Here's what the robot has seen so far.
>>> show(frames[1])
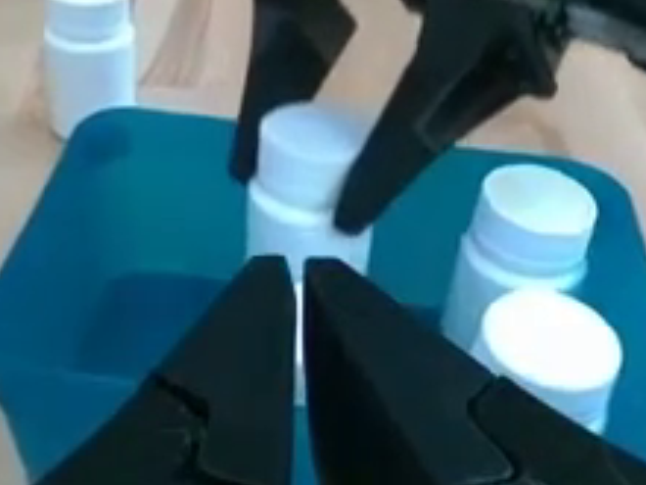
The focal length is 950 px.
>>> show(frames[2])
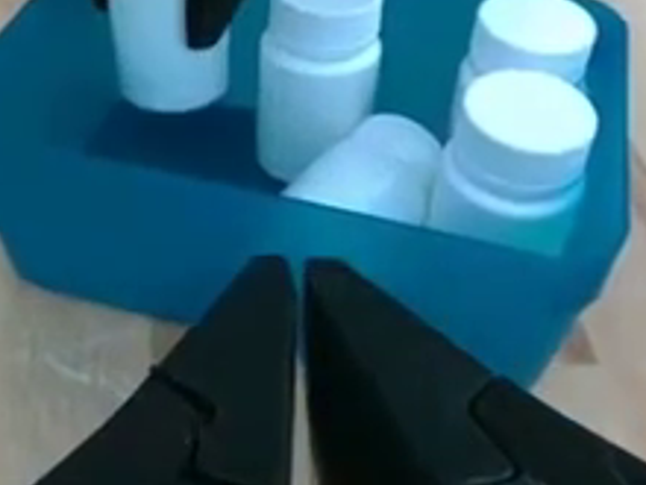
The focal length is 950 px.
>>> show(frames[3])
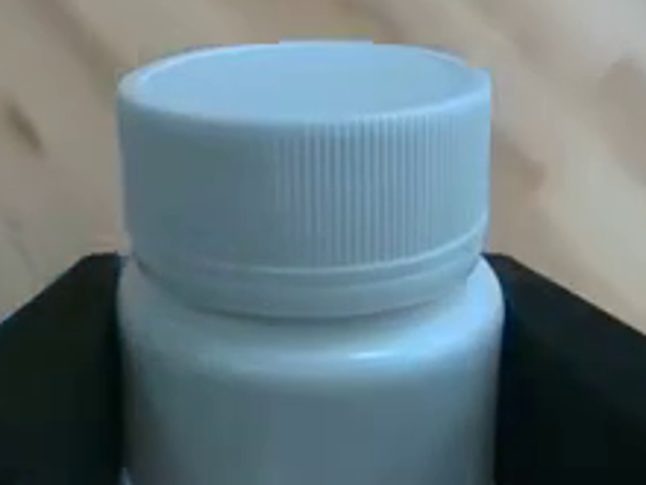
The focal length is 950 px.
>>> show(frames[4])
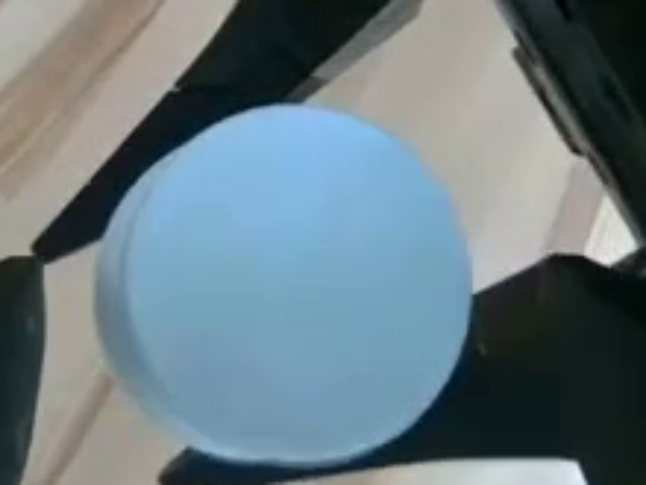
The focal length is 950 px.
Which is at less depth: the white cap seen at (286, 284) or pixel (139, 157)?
the white cap seen at (286, 284)
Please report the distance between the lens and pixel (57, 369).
304mm
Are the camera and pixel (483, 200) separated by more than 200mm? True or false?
true
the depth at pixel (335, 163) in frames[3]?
76mm
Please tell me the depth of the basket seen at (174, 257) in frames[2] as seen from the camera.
258mm
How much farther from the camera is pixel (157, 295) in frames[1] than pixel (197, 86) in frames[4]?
227mm
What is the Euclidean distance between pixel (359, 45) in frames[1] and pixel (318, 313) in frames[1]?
450mm
